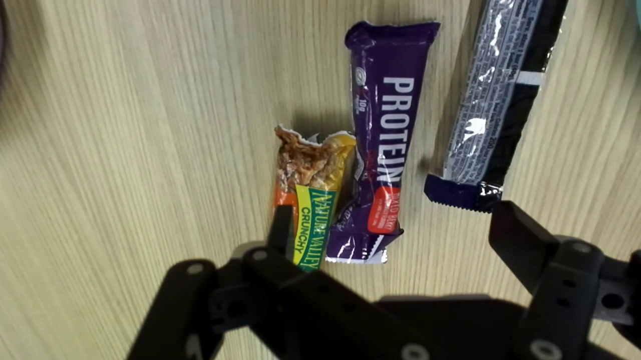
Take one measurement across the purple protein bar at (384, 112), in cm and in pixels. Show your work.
Physical size ≈ 14.1 cm
Endpoints: (372, 261), (392, 26)
Size in pixels = √((392 − 372)² + (261 − 26)²) = 236 px
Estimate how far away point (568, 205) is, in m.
0.229
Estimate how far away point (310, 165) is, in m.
0.215
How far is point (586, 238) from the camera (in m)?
0.237
